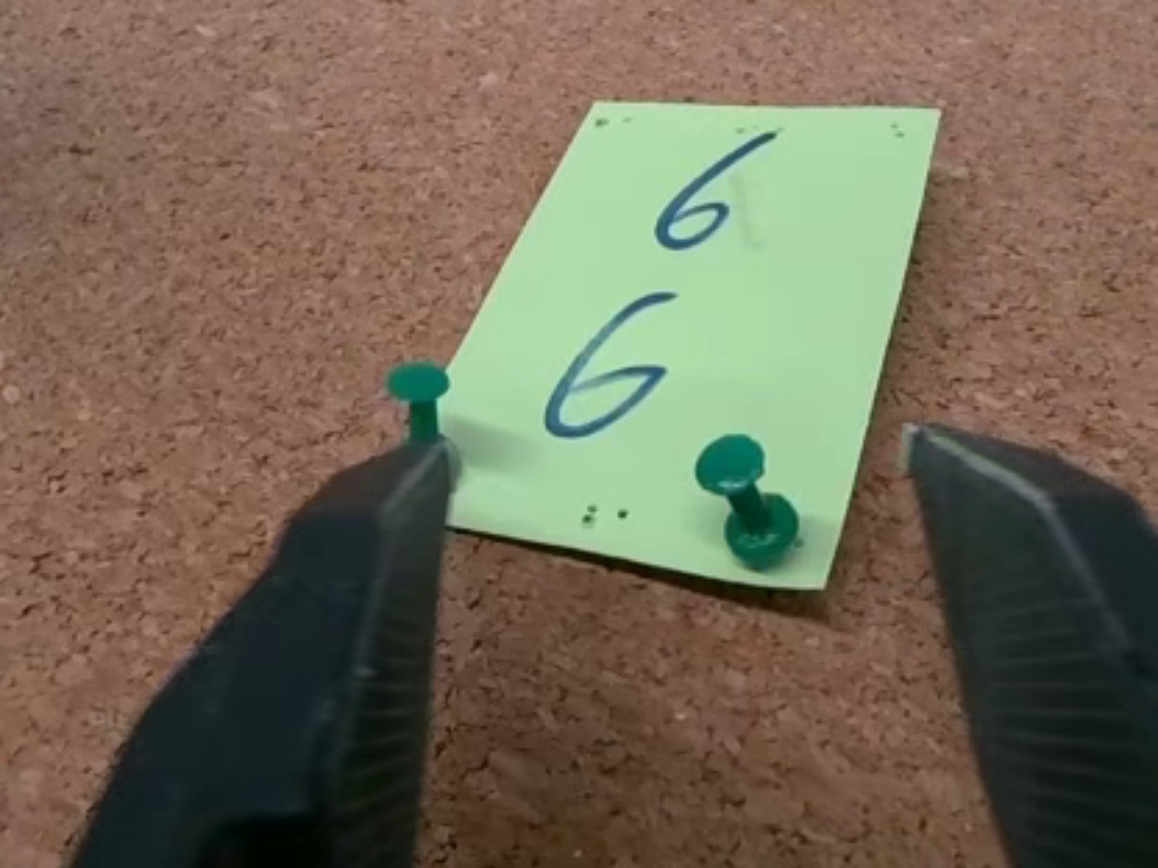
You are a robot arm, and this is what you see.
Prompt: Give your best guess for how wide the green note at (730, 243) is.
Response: 2.0 inches

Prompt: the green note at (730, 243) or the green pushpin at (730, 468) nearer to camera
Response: the green pushpin

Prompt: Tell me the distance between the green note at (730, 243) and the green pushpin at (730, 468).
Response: 1.8 inches

